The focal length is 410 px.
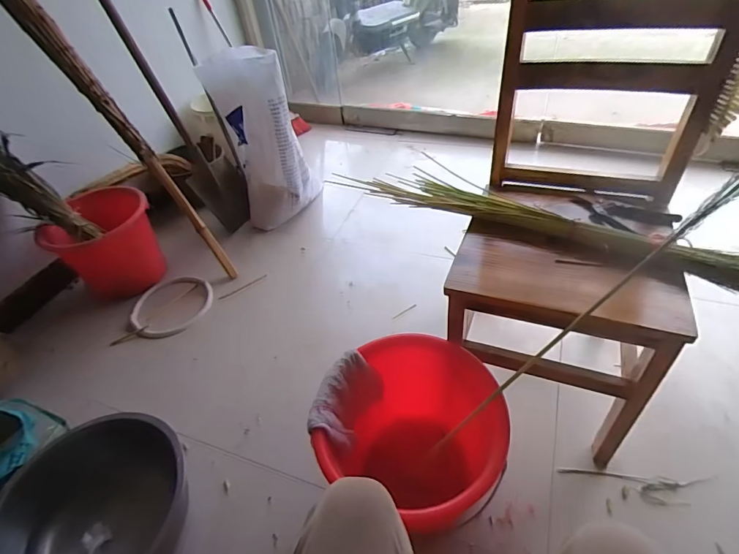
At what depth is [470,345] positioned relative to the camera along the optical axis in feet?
2.692

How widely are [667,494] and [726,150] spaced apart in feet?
5.164

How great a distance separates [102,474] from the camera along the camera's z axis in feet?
3.259

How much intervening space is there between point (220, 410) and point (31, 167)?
1.029m

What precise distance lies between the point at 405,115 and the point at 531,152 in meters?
0.693

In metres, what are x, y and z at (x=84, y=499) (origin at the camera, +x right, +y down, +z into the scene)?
(-0.676, 0.528, 0.978)

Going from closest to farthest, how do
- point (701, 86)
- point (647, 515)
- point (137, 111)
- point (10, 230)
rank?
point (701, 86) < point (647, 515) < point (137, 111) < point (10, 230)

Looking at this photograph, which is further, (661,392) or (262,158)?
(262,158)

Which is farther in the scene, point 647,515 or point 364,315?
point 364,315

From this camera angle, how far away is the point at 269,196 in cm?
160.5

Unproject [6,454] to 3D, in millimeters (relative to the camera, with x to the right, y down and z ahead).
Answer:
(-914, 448, 1038)

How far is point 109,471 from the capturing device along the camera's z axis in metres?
1.002

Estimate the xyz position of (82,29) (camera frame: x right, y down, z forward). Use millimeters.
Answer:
(-860, -742, 1236)

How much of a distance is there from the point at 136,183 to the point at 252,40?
3.629 ft

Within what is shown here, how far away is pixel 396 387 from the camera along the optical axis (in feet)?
2.901

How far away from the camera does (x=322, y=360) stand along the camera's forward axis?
121.2 centimetres

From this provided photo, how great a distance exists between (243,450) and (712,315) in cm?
131.6

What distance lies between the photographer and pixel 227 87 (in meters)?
1.510

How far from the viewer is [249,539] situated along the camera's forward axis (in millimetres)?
875

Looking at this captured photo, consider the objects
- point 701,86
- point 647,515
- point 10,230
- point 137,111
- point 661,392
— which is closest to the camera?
point 701,86

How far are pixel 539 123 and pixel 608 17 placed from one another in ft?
4.277

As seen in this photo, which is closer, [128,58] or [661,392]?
[661,392]

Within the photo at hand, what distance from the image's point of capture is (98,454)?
0.956 m
